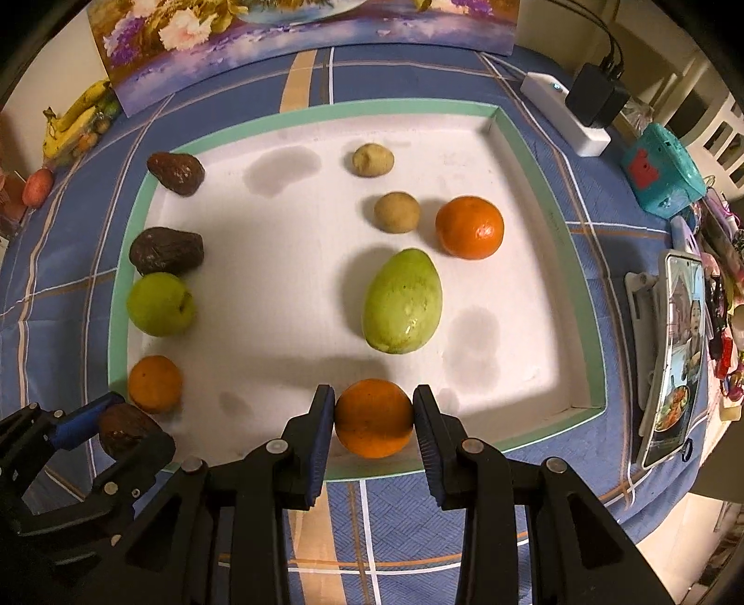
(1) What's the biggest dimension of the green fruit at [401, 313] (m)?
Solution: 0.051 metres
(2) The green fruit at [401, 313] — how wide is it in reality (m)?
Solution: 0.034 metres
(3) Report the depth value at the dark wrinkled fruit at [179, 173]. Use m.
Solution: 0.154 metres
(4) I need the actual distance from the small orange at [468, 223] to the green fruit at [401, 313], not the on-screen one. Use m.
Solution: 0.061 metres
